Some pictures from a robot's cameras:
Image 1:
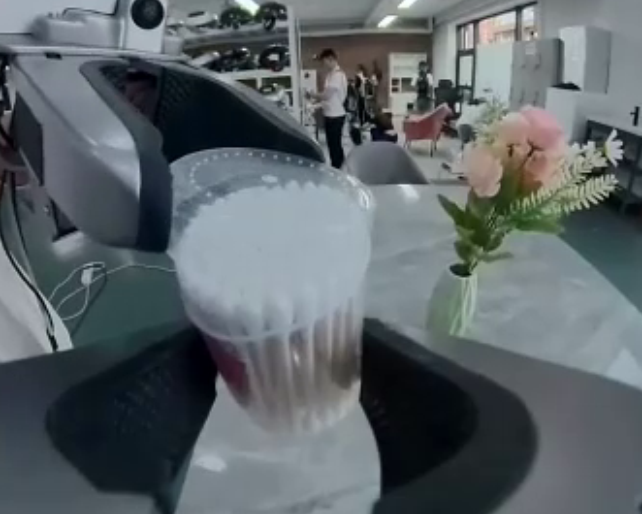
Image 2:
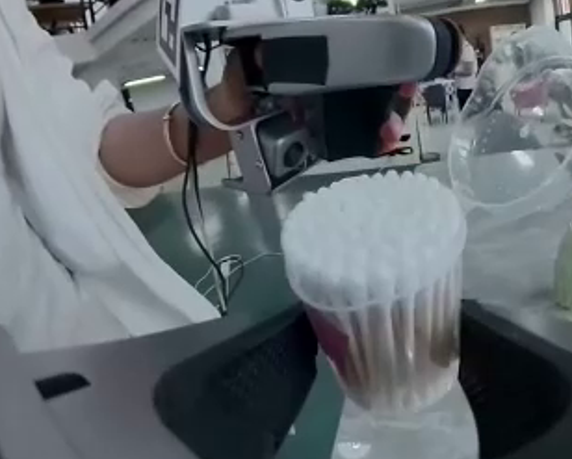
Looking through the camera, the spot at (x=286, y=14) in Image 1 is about 2.0 meters away.
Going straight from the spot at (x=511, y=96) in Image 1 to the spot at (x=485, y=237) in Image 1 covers 4.3 meters.
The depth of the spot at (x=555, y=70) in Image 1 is 2.3 meters.
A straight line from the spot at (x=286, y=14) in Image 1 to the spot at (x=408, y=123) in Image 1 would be 2.8 meters long.
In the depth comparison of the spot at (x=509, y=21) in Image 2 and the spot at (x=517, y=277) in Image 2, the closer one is the spot at (x=517, y=277) in Image 2.
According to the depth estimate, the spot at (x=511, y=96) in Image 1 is 3.2 meters from the camera.
